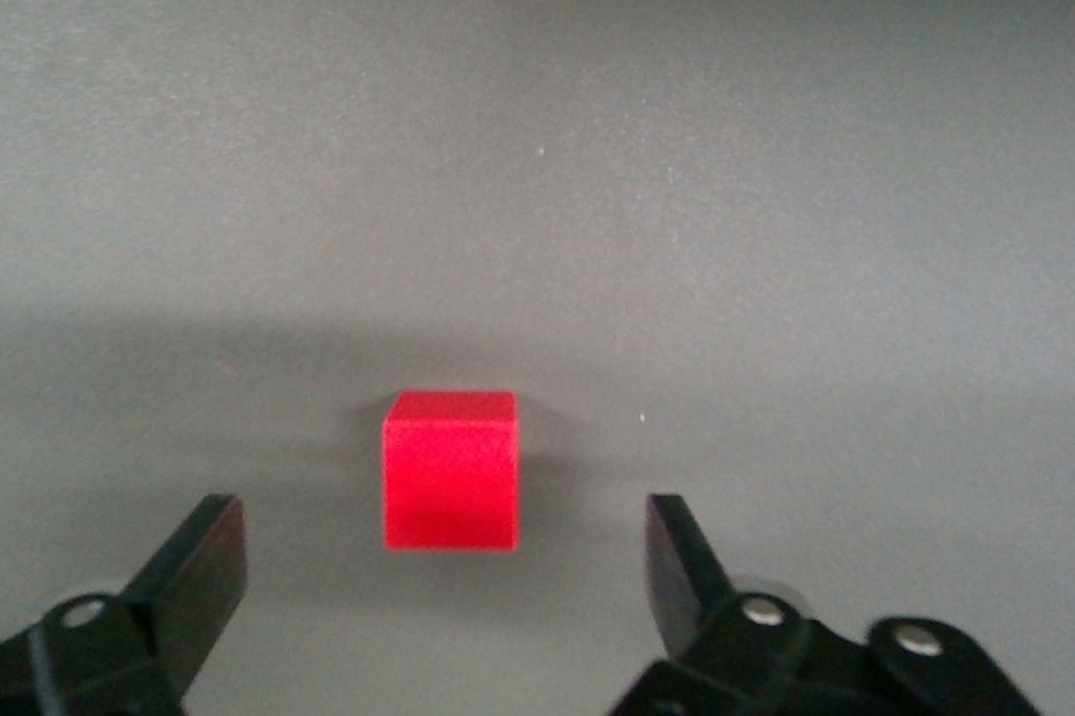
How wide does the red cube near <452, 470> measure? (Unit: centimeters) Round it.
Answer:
Around 4 centimeters.
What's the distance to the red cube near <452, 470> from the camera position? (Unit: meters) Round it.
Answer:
Around 0.19 meters.
